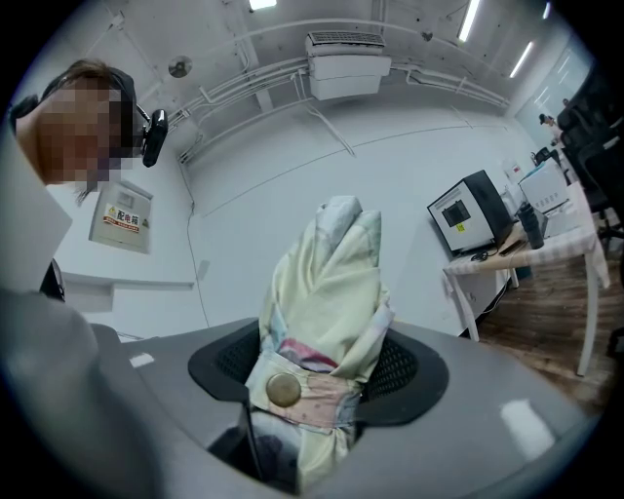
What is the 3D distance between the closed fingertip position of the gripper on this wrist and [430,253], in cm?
130.3

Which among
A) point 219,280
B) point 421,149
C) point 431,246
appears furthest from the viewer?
point 421,149

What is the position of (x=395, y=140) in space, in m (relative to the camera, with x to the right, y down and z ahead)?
(0.899, -1.138, 1.285)

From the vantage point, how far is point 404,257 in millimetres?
1017

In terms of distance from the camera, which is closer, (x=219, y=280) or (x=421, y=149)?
(x=219, y=280)

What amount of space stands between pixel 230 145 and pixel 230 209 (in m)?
0.890

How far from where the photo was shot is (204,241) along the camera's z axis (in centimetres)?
120.8

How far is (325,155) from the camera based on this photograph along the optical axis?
1.299 metres

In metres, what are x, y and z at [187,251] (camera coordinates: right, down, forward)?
(-1.115, 0.065, 1.071)

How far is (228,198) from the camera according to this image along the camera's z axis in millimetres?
1290

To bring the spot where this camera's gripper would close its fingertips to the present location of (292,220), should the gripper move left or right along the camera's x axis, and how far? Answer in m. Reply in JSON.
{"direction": "left", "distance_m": 0.166}

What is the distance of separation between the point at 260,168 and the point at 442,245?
181.3 centimetres

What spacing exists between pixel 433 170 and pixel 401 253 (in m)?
1.025

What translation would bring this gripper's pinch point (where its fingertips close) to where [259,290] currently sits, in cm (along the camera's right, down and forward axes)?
(-40.8, 30.8, 97.0)

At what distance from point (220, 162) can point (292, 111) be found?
3.614 feet

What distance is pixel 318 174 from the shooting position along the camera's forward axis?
49.34 inches

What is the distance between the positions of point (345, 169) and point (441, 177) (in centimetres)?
101.5

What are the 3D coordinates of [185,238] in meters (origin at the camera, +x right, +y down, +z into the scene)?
(-1.168, -0.058, 1.097)

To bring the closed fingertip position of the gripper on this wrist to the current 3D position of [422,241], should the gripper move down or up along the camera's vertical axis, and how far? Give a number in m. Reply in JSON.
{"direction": "up", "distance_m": 0.081}

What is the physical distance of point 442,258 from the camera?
0.976 metres

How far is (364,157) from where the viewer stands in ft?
4.121

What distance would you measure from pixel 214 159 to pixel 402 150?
2.109 m

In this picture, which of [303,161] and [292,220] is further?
[303,161]

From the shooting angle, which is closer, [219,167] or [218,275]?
[218,275]

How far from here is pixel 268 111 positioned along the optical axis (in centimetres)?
137.8

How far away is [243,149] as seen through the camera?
55.14 inches

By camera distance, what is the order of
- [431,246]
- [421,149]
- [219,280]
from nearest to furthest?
[431,246] < [219,280] < [421,149]
